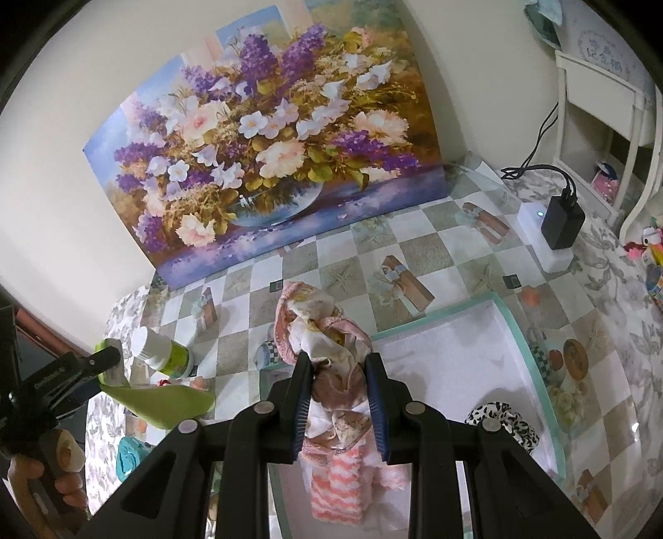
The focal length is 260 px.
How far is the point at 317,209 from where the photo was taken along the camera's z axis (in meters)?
0.404

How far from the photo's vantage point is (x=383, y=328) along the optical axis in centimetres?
30.5

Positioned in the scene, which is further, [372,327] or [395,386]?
[372,327]

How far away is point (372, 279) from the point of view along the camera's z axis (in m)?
0.345

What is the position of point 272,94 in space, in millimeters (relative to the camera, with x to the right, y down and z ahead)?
(-90, -281, 273)

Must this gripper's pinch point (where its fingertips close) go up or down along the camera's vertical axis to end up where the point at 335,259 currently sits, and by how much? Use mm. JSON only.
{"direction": "up", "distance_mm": 86}

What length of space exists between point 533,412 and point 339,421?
23.1 centimetres

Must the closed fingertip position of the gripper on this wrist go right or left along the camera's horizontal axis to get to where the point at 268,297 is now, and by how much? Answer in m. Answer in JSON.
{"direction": "left", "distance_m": 0.106}

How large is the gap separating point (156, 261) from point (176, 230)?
0.345ft

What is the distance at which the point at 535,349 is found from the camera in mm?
225

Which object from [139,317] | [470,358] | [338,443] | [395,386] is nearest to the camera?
[395,386]

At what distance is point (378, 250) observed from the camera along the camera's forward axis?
371 millimetres

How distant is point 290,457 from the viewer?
2.51 inches

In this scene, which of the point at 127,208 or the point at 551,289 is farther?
the point at 127,208

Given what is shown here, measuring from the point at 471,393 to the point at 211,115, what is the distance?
0.501 meters

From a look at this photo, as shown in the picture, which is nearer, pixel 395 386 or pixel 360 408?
pixel 395 386

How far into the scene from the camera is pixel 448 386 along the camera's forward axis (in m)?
0.241

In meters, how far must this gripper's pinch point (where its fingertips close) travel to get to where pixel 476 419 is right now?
0.167

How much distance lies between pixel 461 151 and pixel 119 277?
95.3 cm

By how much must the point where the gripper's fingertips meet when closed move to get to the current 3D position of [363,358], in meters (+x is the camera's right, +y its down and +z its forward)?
(0.013, -0.004, -0.007)

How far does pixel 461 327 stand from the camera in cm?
26.9

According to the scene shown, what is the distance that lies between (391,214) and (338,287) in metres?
0.162

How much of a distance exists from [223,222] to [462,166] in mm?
466

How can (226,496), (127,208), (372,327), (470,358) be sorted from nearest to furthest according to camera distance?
(226,496)
(470,358)
(372,327)
(127,208)

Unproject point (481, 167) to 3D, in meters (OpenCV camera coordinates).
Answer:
(0.282, -0.241, 0.391)

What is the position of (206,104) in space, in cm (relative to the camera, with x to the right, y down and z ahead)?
(-19.4, -28.1, 26.6)

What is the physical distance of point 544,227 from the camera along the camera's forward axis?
0.255 meters
